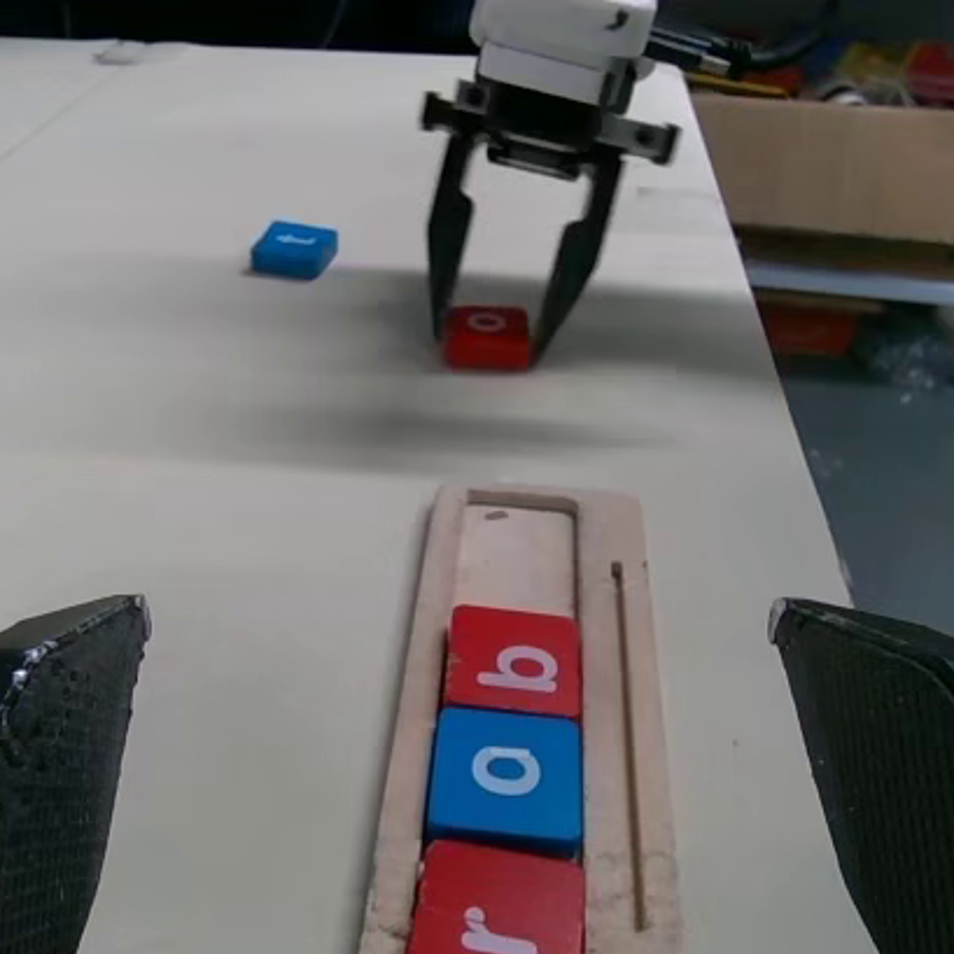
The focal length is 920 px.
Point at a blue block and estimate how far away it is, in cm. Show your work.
Location: (504, 770)
Edges: (432, 774), (581, 790)
Span in the image = sqrt((581 - 432)^2 + (790 - 774)^2) = 150 px
Real span ≈ 3.1 cm
Depth = focal length * real span / span in the image = 920 * 3.1 / 150 = 19.0 cm
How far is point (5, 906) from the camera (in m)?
0.067
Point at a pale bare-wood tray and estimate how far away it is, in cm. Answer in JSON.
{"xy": [521, 549], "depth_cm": 26.6}
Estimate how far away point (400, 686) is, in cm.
22.7
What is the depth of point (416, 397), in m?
0.328
